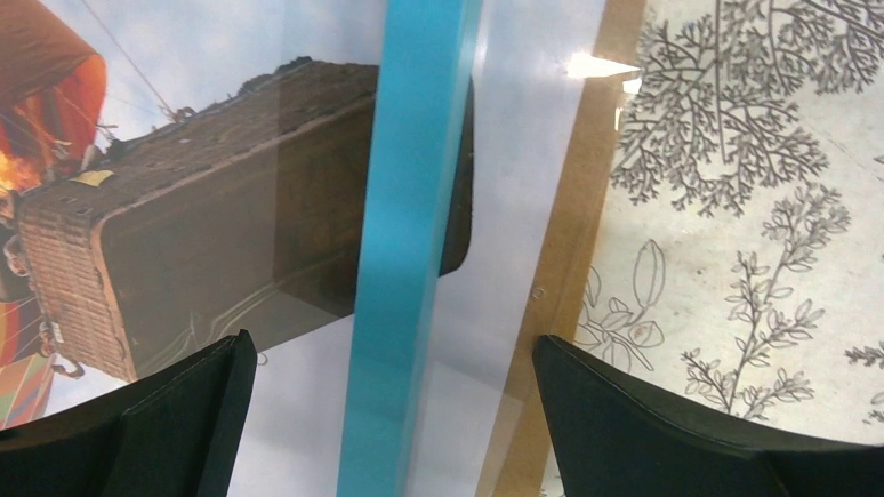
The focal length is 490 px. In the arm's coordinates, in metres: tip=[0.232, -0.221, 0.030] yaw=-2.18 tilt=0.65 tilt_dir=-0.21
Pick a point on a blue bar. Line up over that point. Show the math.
Blue bar: pixel (431, 25)
Going straight down, the gripper lands at: (394, 341)
Offset right in the image ~ 0.012 m
Offset up in the image ~ 0.085 m
Image right, in the arm's axes = (cos(yaw), sin(yaw)) = (cos(-2.18), sin(-2.18)) = (-0.572, -0.820)
Image up, in the arm's axes = (-sin(yaw), cos(yaw)) = (0.820, -0.572)
Move = offset right * image right + offset up * image up = 0.012 * (-0.572, -0.820) + 0.085 * (0.820, -0.572) = (0.063, -0.058) m
New position = tip + move = (0.232, -0.221) + (0.063, -0.058) = (0.295, -0.279) m
Distance to move = sqrt(0.063**2 + (-0.058)**2) = 0.086 m
Already lined up (within 0.02 m)? 0.086 >= 0.02, so no
